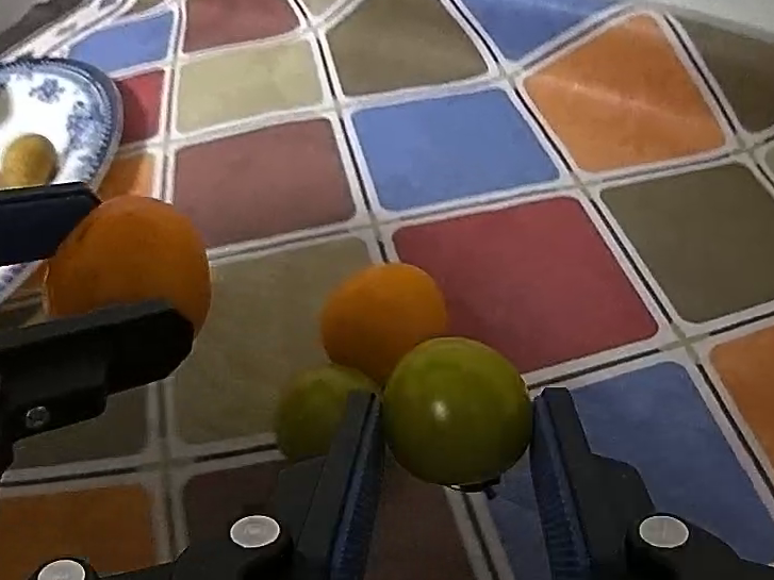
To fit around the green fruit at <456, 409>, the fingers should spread 3cm.
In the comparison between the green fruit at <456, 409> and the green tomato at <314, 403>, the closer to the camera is the green fruit.
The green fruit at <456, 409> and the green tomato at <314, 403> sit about 5cm from each other.
